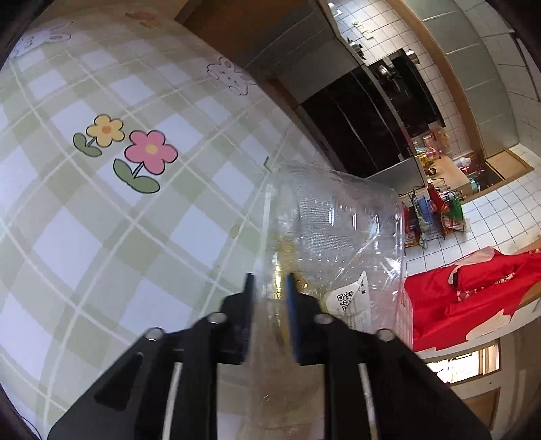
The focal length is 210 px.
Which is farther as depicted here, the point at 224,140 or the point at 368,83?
the point at 368,83

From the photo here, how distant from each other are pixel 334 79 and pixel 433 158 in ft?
3.830

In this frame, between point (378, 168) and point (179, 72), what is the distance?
1.906m

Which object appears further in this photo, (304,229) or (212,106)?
(212,106)

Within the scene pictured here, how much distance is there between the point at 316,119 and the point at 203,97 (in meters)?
1.759

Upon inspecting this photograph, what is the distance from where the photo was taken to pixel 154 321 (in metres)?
0.096

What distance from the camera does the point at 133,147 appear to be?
11.7 centimetres

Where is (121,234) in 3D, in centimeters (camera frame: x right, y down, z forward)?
(-8.6, 0.5, 9.9)

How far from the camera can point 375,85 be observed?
4.052 feet

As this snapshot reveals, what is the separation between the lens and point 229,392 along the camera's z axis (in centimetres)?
10.7

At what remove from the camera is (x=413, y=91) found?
4.495 feet

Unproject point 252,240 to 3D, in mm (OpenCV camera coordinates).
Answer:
(-14, 13, 171)

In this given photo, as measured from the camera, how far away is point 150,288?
102 mm

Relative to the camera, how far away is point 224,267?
0.473 feet

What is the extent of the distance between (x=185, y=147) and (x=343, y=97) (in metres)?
1.774

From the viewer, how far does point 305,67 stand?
1.371 metres

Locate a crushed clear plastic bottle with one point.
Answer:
(334,237)
